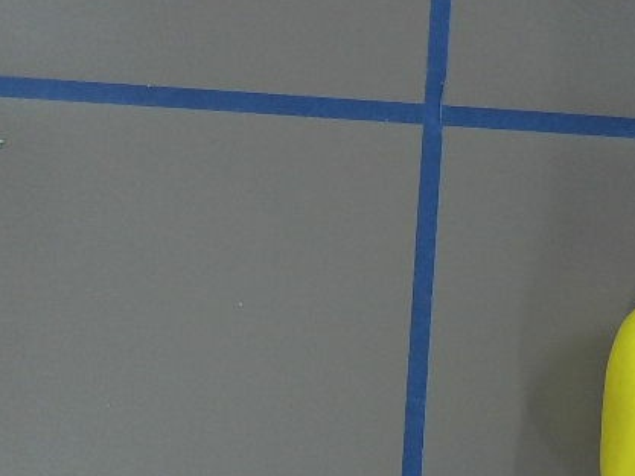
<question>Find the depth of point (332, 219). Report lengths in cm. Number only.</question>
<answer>34.6</answer>
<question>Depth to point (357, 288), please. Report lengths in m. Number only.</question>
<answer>0.345</answer>
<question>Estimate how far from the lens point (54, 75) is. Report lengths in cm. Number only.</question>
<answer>34.8</answer>
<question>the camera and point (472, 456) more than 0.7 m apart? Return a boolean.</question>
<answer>False</answer>
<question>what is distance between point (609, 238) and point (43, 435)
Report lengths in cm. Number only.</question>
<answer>29.3</answer>
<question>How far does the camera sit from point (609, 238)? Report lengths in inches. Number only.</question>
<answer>13.6</answer>
